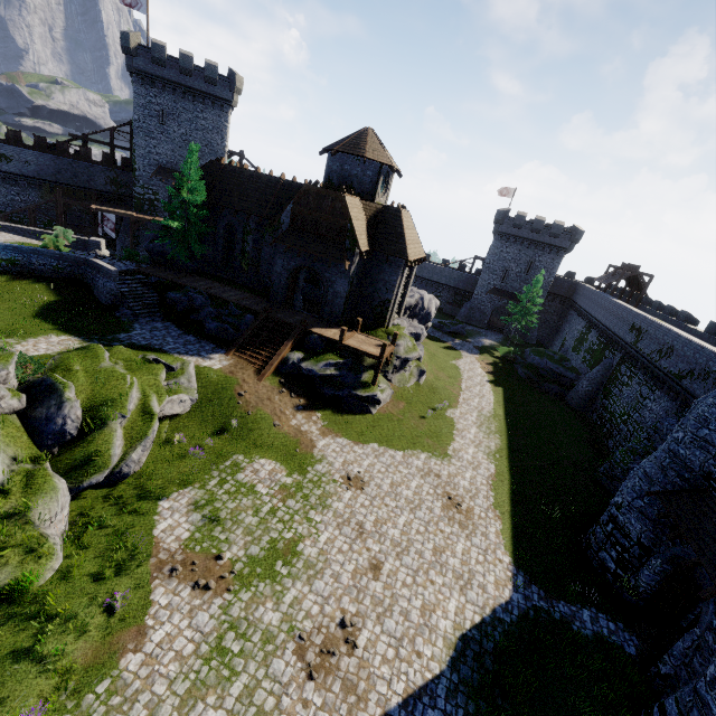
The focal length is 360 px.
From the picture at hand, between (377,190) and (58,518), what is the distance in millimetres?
26436

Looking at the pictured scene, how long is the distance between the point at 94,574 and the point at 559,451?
27.7 m

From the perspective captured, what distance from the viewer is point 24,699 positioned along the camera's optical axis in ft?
28.1

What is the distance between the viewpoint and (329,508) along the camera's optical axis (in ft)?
53.7

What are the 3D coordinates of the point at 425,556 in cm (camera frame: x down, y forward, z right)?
(847, 1527, 289)

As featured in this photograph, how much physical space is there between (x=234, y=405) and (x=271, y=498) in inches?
246

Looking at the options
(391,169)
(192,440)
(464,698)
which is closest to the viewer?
(464,698)

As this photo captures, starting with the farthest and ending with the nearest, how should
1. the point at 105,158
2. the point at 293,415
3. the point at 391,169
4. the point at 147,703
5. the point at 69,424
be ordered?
the point at 105,158, the point at 391,169, the point at 293,415, the point at 69,424, the point at 147,703

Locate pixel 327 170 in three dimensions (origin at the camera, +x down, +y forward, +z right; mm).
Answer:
(-14574, 27844, -2393)

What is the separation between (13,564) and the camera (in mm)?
10672

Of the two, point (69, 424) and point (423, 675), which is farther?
point (69, 424)

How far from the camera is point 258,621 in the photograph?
1153 centimetres

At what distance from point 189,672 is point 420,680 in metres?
6.85

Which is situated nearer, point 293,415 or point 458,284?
point 293,415

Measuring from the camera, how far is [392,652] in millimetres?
11656

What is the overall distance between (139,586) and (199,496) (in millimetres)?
4039

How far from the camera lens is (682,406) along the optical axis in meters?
21.9

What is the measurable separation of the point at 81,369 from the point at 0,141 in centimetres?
3965

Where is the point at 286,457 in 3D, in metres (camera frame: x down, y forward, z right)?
(5.19, 18.75, -3.72)

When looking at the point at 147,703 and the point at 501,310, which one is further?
the point at 501,310

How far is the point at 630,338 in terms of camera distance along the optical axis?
30781mm

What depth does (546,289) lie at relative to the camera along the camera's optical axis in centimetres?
5288

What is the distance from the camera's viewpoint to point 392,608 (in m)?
12.9
